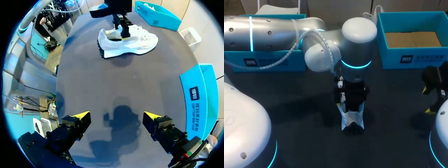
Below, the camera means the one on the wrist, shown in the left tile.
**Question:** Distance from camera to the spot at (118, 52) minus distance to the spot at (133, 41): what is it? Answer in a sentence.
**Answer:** Depth difference is 50 millimeters.

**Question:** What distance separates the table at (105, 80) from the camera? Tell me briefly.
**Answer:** Estimated at 289 millimeters.

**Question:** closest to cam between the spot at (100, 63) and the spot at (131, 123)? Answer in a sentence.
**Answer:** It looks like the spot at (131, 123) is nearer.

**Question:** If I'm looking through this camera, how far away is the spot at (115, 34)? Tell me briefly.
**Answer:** Roughly 263 millimeters.

